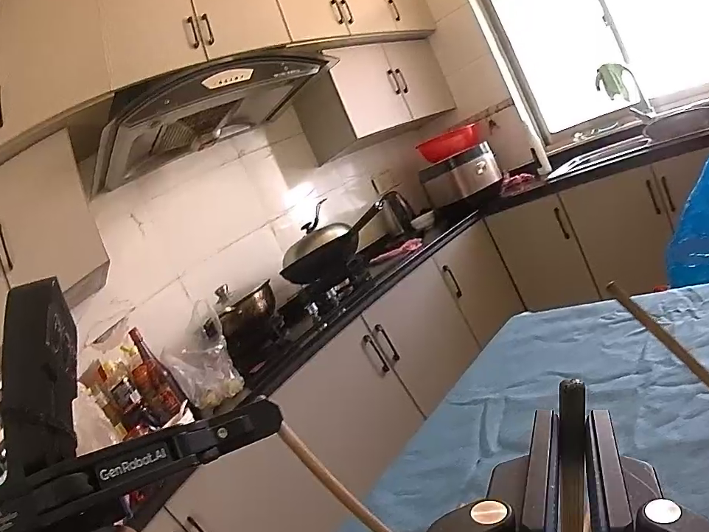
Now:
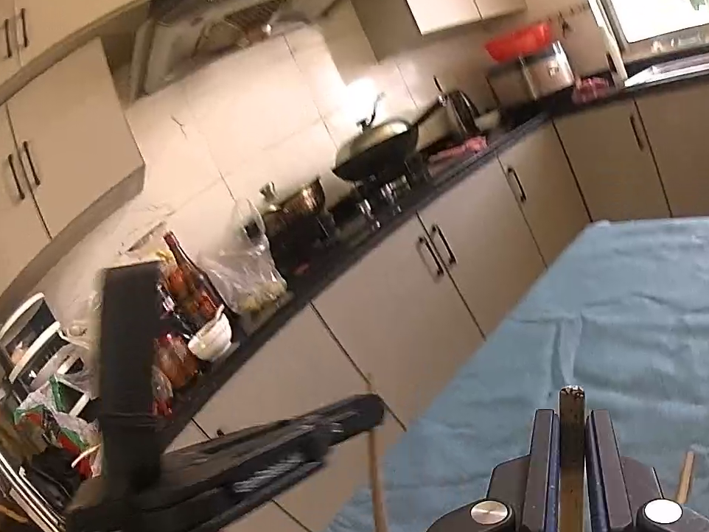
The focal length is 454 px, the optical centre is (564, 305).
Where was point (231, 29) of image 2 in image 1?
[185, 132]
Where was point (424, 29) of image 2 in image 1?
[360, 134]
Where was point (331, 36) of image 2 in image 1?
[275, 140]
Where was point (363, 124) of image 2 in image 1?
[307, 228]
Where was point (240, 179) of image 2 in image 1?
[196, 279]
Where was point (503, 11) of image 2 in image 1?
[433, 111]
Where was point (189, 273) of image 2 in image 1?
[153, 368]
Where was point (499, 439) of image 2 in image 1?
[442, 499]
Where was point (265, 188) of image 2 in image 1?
[220, 290]
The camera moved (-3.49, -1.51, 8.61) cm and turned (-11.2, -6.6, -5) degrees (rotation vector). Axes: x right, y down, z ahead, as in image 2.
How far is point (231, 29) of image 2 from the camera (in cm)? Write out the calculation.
In image 1: (185, 132)
Lens distortion: too large to triangulate
Depth ≈ 88.0 cm
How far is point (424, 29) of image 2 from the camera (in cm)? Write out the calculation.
In image 1: (360, 134)
Lens distortion: too large to triangulate
Depth ≈ 141.8 cm
